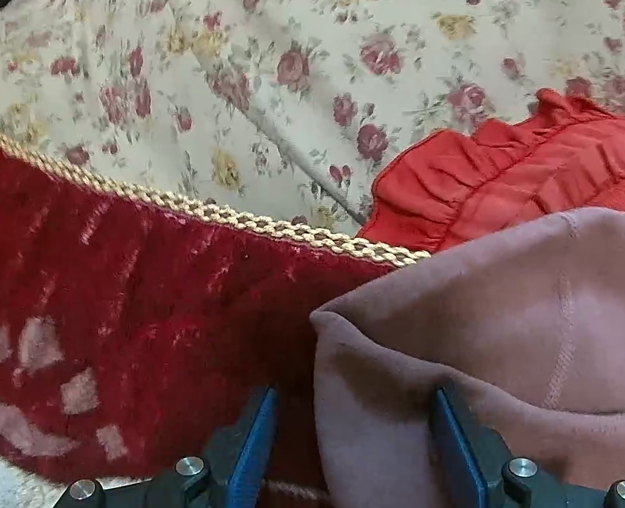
The z-distance from the camera to the spot at pixel (311, 222) is 23 cm.
The z-distance from the camera to the red ruffled garment @ (542, 165) is 14 cm.
The z-distance from the camera to the mauve long-sleeved garment @ (573, 348) is 9 cm.
The z-distance from the camera to the spot at pixel (597, 342) is 9 cm.
The z-distance from the camera to the spot at pixel (257, 349) is 13 cm.
